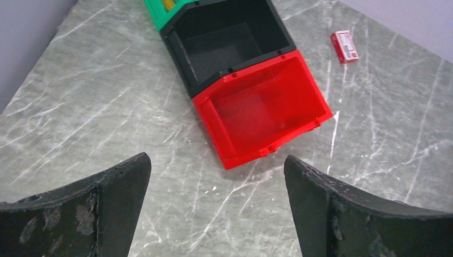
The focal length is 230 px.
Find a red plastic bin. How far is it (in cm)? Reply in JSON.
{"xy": [262, 105], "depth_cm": 41.2}
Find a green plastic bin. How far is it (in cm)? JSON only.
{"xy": [162, 13], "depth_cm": 35.9}
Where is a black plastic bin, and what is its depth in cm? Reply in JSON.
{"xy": [224, 35], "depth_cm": 42.4}
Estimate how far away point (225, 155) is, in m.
0.337
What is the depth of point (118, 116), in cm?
34.5
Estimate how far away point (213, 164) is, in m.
0.367
